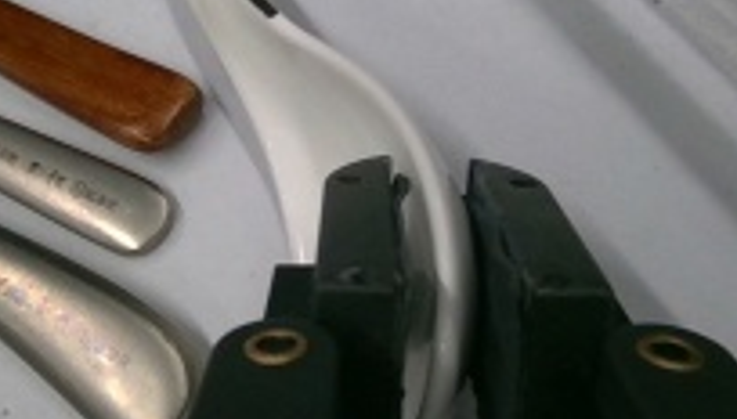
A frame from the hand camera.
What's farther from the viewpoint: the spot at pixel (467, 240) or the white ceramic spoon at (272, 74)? the white ceramic spoon at (272, 74)
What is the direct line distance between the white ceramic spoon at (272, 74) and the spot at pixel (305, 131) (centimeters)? 1.3 cm
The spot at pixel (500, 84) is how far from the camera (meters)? 0.132 m
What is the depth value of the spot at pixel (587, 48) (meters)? 0.132 m
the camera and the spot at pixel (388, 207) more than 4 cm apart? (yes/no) yes
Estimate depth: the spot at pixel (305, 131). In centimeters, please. 11.3 cm
